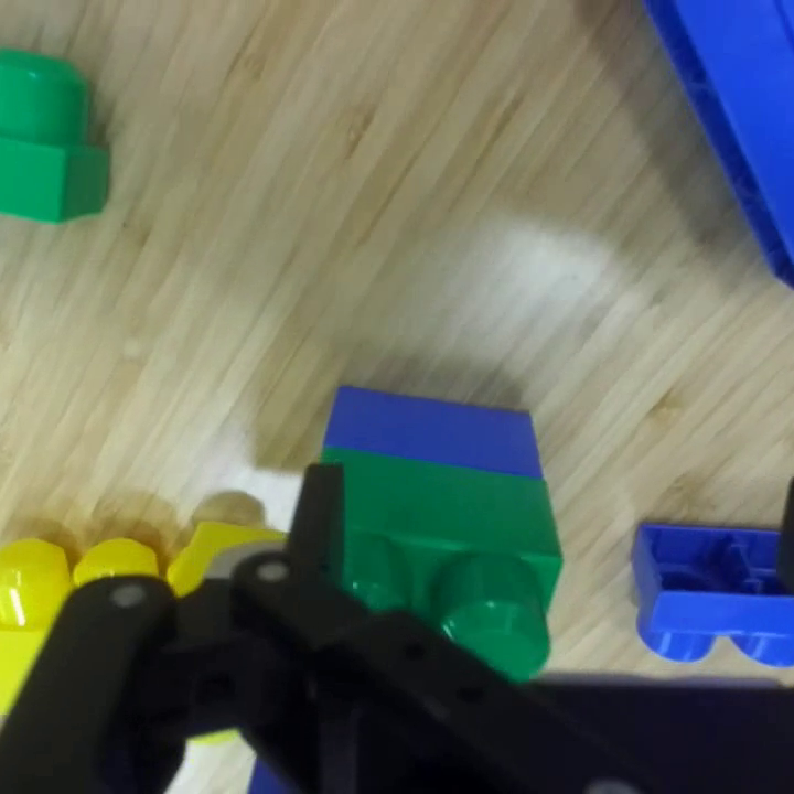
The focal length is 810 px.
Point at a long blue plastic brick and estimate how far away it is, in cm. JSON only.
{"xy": [416, 428], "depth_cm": 24.0}
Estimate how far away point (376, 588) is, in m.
0.182
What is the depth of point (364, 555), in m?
0.188
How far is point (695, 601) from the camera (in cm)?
25.6
